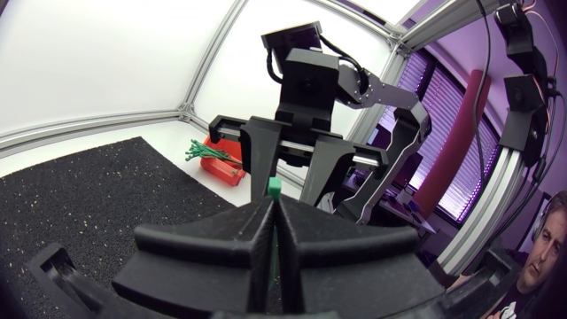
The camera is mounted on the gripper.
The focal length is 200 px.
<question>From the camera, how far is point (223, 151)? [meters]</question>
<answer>0.739</answer>
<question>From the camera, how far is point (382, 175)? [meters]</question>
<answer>0.164</answer>
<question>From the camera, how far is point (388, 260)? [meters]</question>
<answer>0.034</answer>
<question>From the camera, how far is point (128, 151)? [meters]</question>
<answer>0.424</answer>
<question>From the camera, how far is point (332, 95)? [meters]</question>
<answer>0.156</answer>
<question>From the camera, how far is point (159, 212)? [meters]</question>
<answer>0.333</answer>
